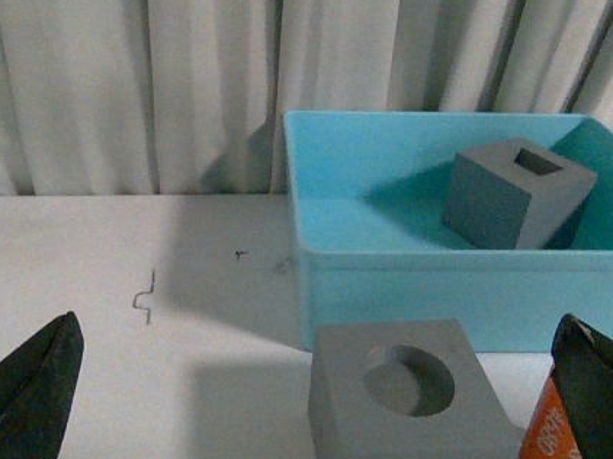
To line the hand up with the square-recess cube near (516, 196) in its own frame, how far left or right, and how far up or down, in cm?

21.8 cm right, 17.6 cm down.

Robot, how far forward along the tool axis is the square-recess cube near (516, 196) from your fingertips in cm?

35.1 cm.

